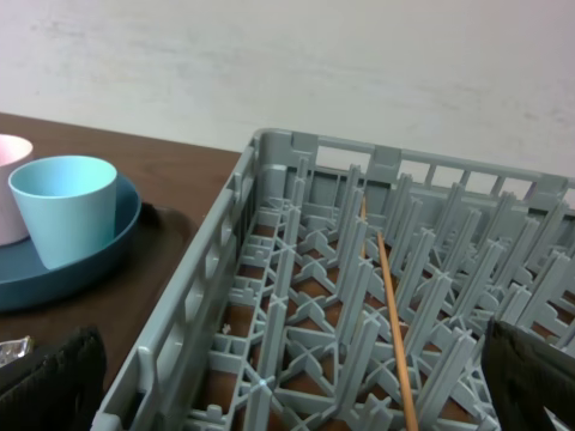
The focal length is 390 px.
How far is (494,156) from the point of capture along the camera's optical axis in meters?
0.570

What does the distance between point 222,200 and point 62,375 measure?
21.1 cm

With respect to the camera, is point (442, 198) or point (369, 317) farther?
point (442, 198)

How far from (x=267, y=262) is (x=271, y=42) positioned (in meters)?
0.329

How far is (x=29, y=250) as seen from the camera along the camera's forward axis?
1.139ft

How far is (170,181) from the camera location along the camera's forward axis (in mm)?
510

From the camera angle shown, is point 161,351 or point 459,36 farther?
point 459,36

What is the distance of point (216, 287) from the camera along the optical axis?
0.280 metres

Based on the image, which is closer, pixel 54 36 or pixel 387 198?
pixel 387 198

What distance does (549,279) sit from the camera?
317mm

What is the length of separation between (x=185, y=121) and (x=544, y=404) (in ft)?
1.960

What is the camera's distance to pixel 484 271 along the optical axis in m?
0.329

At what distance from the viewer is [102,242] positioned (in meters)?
0.321

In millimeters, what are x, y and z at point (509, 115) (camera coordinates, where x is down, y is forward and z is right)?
(-140, 540, 310)

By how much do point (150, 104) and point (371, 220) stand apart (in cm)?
38.8

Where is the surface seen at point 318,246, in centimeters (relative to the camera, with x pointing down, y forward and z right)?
(3.1, 40.0, 3.1)

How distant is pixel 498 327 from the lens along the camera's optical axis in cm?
9.1

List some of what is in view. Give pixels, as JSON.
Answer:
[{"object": "dishwasher rack", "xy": [301, 241]}]
